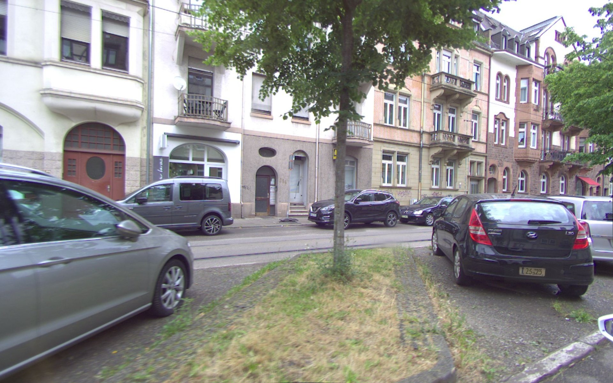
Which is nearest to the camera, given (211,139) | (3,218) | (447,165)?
(3,218)

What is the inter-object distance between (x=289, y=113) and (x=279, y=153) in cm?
1106

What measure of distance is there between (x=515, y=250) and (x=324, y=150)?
13270 mm

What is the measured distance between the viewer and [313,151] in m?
17.0

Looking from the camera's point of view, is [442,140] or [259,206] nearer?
[259,206]

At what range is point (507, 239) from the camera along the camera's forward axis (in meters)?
4.52

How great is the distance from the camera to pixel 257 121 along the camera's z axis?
609 inches

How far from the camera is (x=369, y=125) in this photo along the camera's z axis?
18566mm

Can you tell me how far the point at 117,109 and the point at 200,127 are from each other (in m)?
3.16

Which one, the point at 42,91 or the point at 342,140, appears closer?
the point at 342,140

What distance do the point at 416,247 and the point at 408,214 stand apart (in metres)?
7.34

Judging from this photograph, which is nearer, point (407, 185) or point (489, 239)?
point (489, 239)

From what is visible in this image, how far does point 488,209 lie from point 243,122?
40.5 ft

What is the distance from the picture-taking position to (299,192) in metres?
17.6

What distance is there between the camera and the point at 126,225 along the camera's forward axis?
115 inches

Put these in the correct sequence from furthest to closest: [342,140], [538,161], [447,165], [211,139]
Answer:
[538,161] → [447,165] → [211,139] → [342,140]

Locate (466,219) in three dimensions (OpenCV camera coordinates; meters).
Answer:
(2.51, 0.39, 5.00)

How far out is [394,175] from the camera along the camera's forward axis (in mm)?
20257

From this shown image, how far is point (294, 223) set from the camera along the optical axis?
1324 centimetres

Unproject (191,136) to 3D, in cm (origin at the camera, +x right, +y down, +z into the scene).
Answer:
(-511, -239, 1368)

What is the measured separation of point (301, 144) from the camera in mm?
16712

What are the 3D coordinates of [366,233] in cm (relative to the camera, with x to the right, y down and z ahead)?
(197, 131, 1084)

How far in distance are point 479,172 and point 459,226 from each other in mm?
23227
